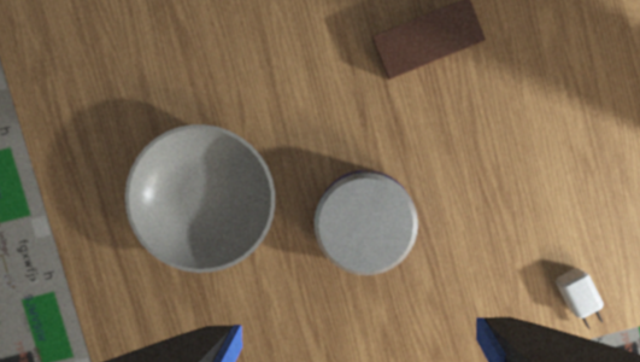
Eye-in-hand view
Q: What's the distance from my viewpoint to the charger @ (580,293)? Use inches. Tell me briefly.
A: About 17.3 inches from the camera.
Q: How far apart are the bowl @ (200,198) and the charger @ (580,293) in real space, point to point? Use inches. Tell me briefly.
A: ~13.2 inches
Q: Tell me the distance from the viewpoint to the spot at pixel (216,105). Use inches. Tell me briefly.
A: It's roughly 18.2 inches from the lens.
